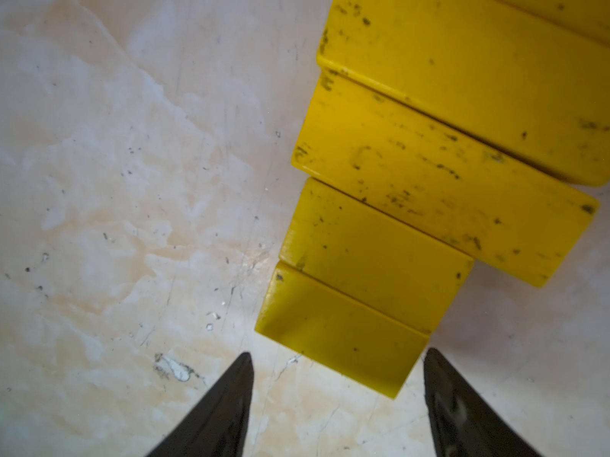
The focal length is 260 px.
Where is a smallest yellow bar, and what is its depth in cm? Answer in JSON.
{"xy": [344, 332], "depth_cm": 9.5}
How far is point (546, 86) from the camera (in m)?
0.070
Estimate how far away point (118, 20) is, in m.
0.097
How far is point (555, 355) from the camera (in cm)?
10.1
